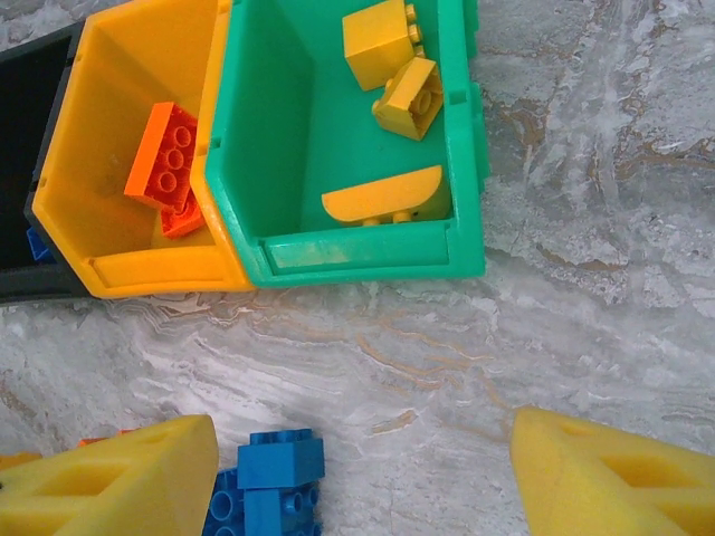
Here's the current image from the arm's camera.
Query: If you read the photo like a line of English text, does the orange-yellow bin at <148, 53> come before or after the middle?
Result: before
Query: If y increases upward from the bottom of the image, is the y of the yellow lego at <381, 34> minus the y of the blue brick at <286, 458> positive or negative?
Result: positive
